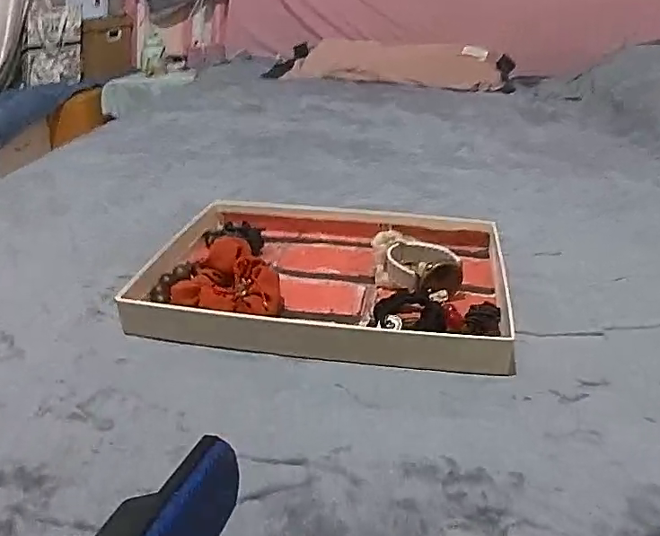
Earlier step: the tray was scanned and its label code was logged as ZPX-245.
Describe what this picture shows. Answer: A shallow, light-rimmed tray holding hair ties and other small accessories sits on a grey cloth surface, with a pink backdrop behind it and a dark blue and black gripper tip at the lower edge.
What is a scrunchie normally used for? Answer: Tying back hair
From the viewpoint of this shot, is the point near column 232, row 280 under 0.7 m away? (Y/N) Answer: Y
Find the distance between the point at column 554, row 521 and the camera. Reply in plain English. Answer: The range from the camera to the point at column 554, row 521 is 0.28 m.
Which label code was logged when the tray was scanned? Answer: The logged label code was ZPX-245.
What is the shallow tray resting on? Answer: The tray is resting on a grey, soft-looking cloth surface.
